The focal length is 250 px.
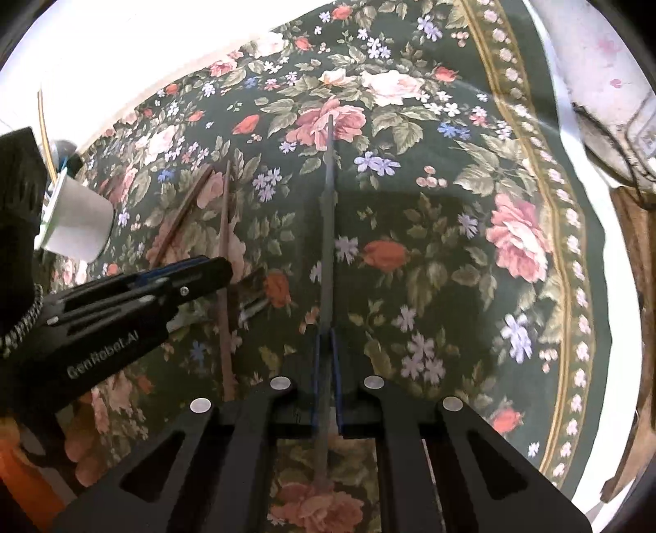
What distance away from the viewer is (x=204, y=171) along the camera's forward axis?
7.52 inches

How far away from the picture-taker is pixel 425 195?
0.442ft

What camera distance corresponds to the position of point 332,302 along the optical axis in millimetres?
130

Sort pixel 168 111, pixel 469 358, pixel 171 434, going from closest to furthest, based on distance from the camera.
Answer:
1. pixel 171 434
2. pixel 469 358
3. pixel 168 111

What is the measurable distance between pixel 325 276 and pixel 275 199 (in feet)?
0.205

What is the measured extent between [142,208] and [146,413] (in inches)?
7.70

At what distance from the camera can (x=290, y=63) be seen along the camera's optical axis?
207 millimetres

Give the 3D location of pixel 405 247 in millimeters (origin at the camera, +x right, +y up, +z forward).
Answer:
(46, 13, 130)

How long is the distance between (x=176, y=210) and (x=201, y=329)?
0.108 m

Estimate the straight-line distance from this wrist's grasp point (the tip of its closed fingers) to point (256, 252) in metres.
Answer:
0.066

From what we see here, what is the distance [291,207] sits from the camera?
15.1 cm

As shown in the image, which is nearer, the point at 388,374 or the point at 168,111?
the point at 388,374

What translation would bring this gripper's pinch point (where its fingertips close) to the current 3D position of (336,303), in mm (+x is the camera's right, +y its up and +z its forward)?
(7, 20, 0)

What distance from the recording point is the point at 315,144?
0.540ft

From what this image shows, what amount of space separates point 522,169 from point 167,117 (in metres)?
0.386

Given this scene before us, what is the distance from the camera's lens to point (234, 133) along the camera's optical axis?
0.193m

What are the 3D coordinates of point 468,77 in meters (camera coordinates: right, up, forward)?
(0.131, 0.171, 0.144)

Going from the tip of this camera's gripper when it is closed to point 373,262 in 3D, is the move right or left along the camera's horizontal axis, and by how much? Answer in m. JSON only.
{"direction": "right", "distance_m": 0.027}

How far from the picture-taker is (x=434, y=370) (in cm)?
11.5

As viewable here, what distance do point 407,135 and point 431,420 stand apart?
166mm

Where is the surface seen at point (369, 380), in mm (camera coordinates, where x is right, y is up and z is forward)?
(17, -37, 80)

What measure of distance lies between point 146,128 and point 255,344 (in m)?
0.344

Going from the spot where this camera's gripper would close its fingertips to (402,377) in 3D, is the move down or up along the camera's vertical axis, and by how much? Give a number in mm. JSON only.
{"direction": "down", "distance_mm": 18}

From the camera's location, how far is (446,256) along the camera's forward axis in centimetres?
12.6

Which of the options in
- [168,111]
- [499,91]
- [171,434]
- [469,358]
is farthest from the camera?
[168,111]

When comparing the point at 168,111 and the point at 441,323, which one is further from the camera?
the point at 168,111
